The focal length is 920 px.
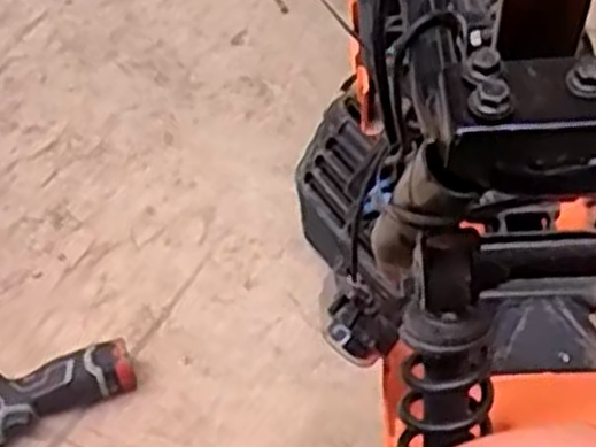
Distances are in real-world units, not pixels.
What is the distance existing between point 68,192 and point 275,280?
313 millimetres

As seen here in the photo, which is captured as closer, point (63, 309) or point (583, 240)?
point (583, 240)

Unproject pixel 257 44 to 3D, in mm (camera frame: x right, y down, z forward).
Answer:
(-61, -275, 1436)

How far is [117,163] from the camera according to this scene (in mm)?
1249

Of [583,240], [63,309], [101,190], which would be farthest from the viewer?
[101,190]

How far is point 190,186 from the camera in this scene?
121.1cm

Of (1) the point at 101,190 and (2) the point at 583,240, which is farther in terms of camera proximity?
(1) the point at 101,190

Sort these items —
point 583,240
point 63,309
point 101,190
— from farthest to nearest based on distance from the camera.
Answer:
point 101,190, point 63,309, point 583,240

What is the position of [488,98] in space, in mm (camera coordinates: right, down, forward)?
(64, -42, 311)

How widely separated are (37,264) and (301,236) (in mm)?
319

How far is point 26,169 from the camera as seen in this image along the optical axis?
1.24 m

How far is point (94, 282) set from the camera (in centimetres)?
110.1

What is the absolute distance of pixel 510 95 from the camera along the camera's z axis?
312 millimetres

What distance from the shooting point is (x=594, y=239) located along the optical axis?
0.70 meters

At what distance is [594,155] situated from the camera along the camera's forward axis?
1.065ft

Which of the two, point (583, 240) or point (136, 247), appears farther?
point (136, 247)

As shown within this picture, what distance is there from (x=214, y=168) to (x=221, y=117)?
0.376 feet

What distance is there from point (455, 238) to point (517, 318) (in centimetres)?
29.0

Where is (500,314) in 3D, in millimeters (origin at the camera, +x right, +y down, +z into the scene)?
(150, 68, 679)

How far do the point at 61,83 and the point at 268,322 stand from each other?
1.802ft

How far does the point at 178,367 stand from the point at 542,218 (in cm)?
46.6

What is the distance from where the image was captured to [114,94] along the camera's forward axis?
1.35m

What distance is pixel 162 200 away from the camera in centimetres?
120.0
